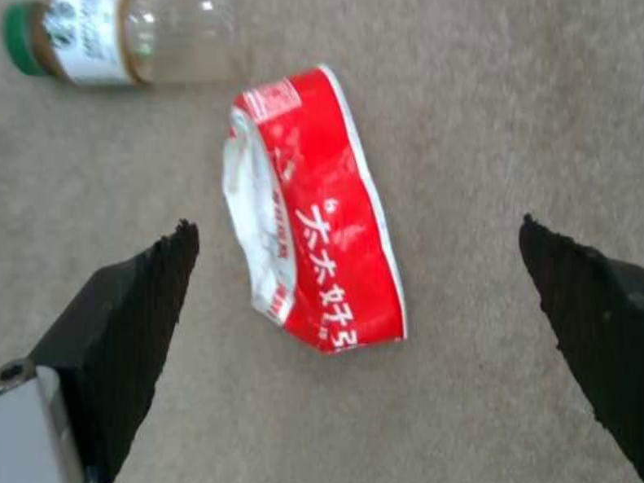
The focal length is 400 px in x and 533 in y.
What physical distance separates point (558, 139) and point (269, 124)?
22.5 cm

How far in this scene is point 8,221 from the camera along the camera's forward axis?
0.307 m

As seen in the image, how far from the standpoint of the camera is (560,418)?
0.272 m

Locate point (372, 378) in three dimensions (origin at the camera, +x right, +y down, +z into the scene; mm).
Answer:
(36, 72, 280)

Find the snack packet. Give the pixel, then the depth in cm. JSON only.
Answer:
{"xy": [314, 213], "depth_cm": 27.4}

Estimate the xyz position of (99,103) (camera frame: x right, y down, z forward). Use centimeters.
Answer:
(-18.0, -8.4, 32.3)

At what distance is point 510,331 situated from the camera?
0.929ft

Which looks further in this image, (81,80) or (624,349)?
(81,80)

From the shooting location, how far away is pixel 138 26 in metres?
0.281

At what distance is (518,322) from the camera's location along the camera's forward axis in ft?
0.932

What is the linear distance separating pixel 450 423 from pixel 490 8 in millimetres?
255

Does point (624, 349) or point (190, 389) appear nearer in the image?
point (624, 349)

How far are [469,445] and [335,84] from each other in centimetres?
21.7

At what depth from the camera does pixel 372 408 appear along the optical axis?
27.6 centimetres

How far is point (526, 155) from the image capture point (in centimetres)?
30.6

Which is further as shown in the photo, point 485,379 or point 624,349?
point 485,379

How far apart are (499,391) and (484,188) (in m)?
0.113

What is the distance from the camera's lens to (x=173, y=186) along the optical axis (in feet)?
1.013
